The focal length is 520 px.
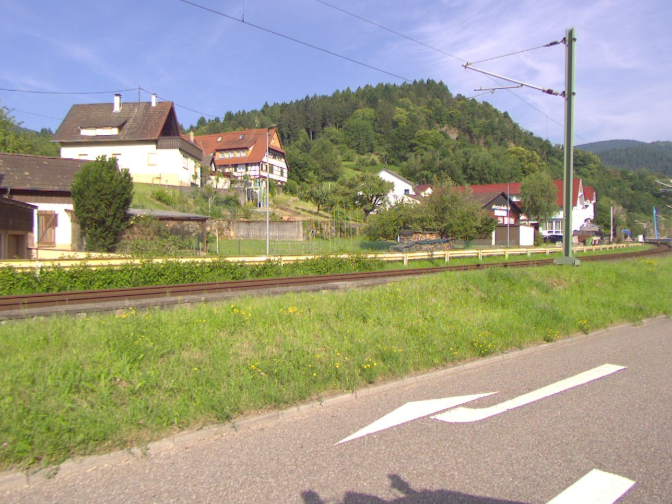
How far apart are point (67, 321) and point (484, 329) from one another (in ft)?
19.2

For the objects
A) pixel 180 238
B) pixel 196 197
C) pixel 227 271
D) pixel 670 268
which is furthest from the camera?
pixel 196 197

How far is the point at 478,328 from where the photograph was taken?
318 inches

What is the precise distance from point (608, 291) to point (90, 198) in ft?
75.5

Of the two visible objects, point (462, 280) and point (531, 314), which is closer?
point (531, 314)

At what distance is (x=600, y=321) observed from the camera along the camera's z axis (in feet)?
33.5

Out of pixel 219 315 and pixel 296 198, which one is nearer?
pixel 219 315

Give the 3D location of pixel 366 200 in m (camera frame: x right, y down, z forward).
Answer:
(3.67, -6.18, 64.77)

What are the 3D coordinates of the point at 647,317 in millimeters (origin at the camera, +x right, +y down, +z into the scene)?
(6457, 1309, 11738)

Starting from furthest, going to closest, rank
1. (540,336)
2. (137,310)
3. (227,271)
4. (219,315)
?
(227,271), (540,336), (219,315), (137,310)

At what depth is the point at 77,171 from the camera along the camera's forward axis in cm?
2439

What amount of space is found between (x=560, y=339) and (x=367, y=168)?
57.3 m

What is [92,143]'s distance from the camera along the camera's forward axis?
180 ft

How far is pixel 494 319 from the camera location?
874cm

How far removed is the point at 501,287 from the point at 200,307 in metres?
7.20

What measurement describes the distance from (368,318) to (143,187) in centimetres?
4179

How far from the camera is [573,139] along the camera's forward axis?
1735cm

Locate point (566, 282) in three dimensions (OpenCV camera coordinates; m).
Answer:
(6.20, 0.80, 14.93)

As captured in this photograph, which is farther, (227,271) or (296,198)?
(296,198)

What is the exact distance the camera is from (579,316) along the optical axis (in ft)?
33.5

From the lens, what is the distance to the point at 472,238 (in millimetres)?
52090

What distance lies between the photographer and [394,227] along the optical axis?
52008 millimetres

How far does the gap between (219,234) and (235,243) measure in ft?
5.49
